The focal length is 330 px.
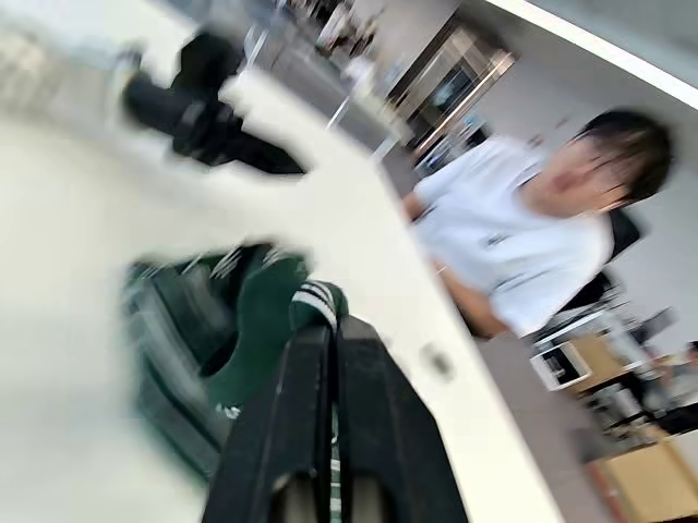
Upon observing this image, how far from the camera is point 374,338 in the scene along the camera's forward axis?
0.079 metres

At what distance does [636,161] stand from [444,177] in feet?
1.418

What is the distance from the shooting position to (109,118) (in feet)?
0.988

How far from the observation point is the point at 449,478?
0.054 metres

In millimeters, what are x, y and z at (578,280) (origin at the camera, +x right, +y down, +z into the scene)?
(583, -15, 828)

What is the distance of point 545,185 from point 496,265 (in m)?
0.223

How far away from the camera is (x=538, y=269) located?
2.787 ft

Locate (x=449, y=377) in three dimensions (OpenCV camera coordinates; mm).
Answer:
(154, 133, 486)

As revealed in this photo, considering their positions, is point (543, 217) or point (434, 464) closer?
point (434, 464)

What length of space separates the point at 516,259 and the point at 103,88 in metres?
0.878

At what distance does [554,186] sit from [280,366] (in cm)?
94.5

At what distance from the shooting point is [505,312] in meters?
0.882

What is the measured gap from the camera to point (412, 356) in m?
0.456

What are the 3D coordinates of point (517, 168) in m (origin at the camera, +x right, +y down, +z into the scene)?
(0.457, -0.314, 0.879)

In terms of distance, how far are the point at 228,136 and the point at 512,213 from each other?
0.789 m

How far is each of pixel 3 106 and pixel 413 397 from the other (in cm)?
39.8

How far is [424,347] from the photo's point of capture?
49.6cm

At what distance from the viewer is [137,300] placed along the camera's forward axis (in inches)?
9.38

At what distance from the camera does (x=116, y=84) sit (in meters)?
0.281

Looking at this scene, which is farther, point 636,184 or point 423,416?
point 636,184
